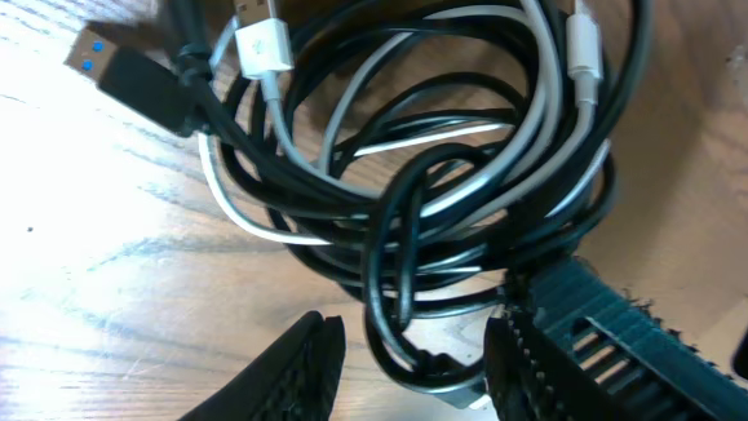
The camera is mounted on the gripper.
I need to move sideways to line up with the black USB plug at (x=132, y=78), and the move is 7 cm to the left.
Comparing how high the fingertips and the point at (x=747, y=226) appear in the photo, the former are lower.
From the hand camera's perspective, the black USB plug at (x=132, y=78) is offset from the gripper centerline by 5 cm up.
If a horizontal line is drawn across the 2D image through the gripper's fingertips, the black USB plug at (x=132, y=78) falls above it.
